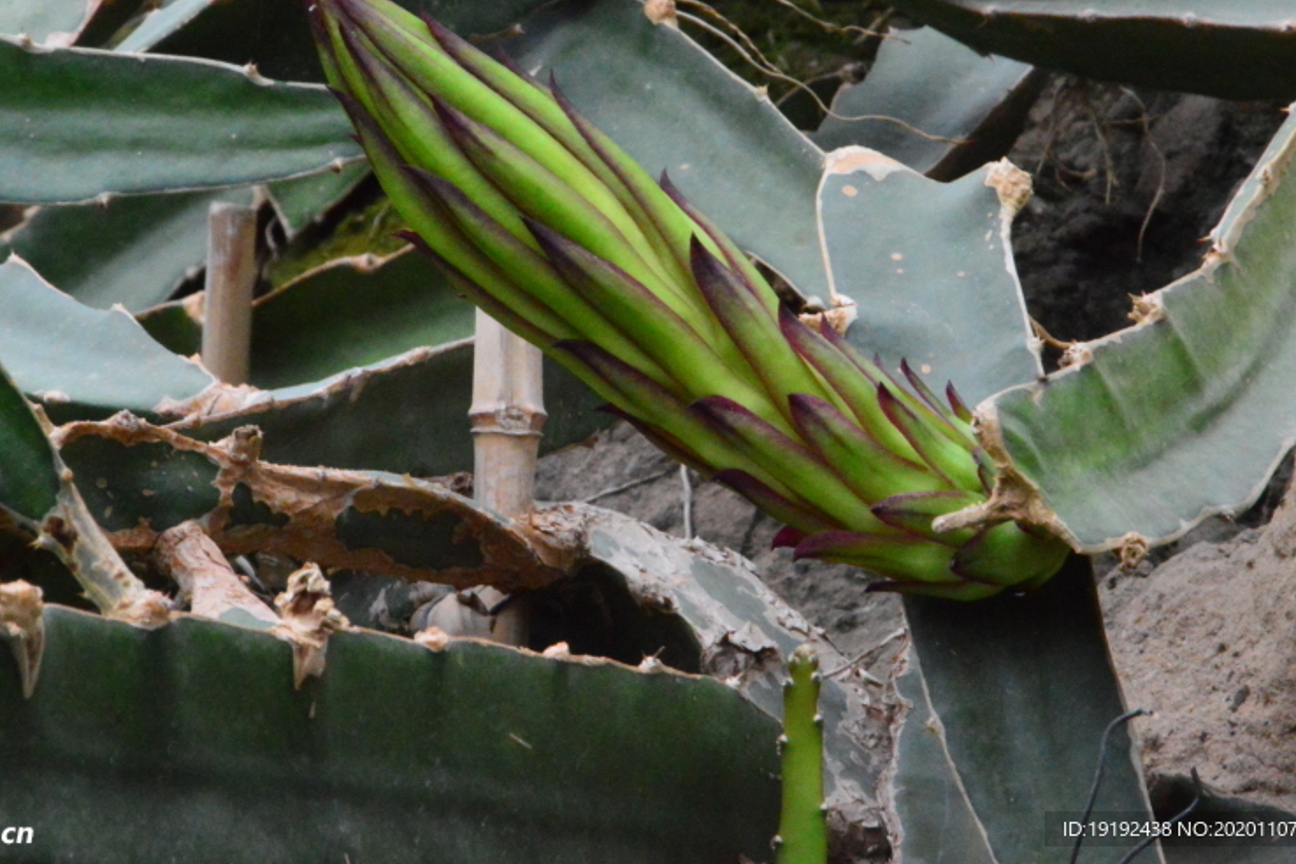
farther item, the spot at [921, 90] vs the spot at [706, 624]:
the spot at [921, 90]
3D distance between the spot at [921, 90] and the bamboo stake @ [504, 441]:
23.2 centimeters
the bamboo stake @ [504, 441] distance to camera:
76.2 centimeters
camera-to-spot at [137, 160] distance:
78.0 centimeters
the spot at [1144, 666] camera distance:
79.1 centimeters
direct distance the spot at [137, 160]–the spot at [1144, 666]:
34.2 centimeters
